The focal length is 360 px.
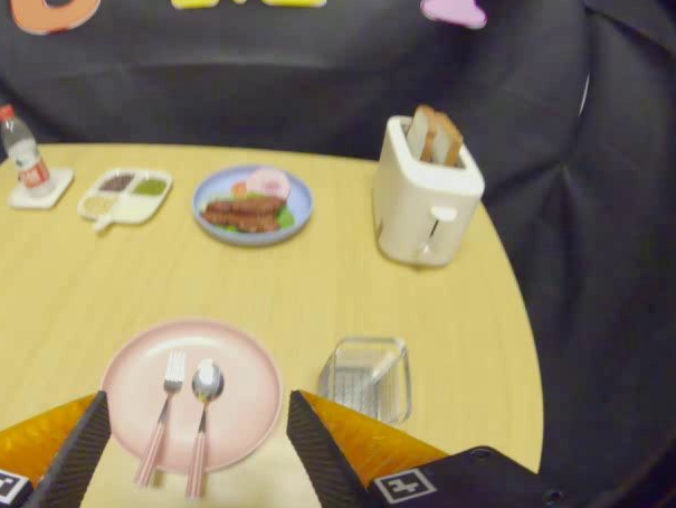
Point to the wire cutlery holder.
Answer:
(369,378)

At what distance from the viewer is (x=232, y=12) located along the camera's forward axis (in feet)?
1.868

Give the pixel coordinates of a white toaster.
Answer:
[424, 194]

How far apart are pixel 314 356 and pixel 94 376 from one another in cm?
26.5

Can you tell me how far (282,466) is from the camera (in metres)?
0.307

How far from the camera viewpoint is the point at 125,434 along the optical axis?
281 mm

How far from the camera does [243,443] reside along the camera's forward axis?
0.313 metres

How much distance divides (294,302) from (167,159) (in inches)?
19.86

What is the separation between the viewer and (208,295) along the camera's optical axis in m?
0.460

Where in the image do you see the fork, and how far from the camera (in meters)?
[162, 417], 0.306 meters

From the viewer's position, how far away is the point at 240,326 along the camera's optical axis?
1.422 feet

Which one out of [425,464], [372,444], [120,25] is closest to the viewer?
[425,464]

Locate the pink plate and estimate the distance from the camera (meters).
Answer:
(234, 427), 0.326 meters

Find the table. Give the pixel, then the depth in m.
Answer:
(12, 299), 0.358 m

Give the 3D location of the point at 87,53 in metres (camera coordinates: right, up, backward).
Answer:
(-0.532, 0.551, -0.558)

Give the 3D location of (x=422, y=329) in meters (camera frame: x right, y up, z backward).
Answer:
(0.124, -0.117, -0.483)

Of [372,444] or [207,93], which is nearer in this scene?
[372,444]

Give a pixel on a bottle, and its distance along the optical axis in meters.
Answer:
(25, 154), 0.424 meters

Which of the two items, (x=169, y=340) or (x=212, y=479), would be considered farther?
(x=169, y=340)

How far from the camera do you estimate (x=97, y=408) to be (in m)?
0.102

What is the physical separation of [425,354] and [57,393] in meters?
0.457

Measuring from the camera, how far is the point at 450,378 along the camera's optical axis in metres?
0.428

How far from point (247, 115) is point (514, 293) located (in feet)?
2.310
